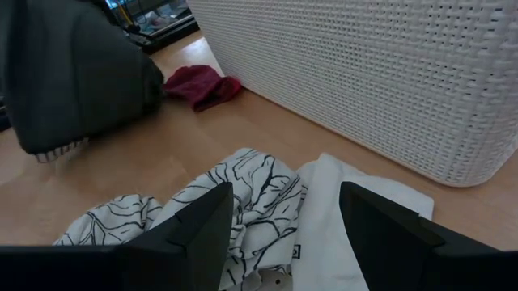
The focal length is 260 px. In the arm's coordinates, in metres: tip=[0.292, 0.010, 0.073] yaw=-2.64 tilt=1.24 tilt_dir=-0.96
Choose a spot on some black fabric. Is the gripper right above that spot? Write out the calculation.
Black fabric: pixel (83, 81)
Where the gripper would land: (317, 264)
Gap right in the picture ≈ -0.222 m
Gap up in the picture ≈ 0.206 m
Picture right, in the arm's axes = (cos(yaw), sin(yaw)) = (cos(-2.64), sin(-2.64)) = (-0.877, -0.481)
Picture up, in the arm's axes = (-sin(yaw), cos(yaw)) = (0.481, -0.877)
Move = gap right · picture right + gap up · picture up = -0.222 · (-0.877, -0.481) + 0.206 · (0.481, -0.877) = (0.294, -0.074) m
Goal = tip + move = (0.292, 0.010) + (0.294, -0.074) = (0.586, -0.064) m
Distance to move = √(0.294² + (-0.074)²) = 0.303 m
Lined up (within 0.02 m)? 0.303 ≥ 0.02, so no
